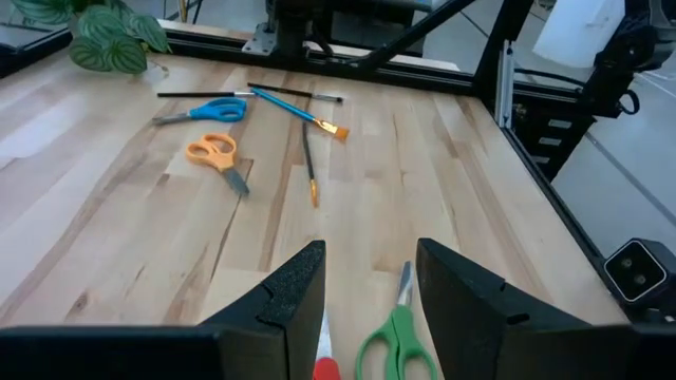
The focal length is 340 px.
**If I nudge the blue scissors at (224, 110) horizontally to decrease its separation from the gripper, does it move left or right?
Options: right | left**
right

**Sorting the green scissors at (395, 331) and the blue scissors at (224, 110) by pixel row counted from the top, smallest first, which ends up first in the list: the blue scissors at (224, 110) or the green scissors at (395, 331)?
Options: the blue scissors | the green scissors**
the blue scissors

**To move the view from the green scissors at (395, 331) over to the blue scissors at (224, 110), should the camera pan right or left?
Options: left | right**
left

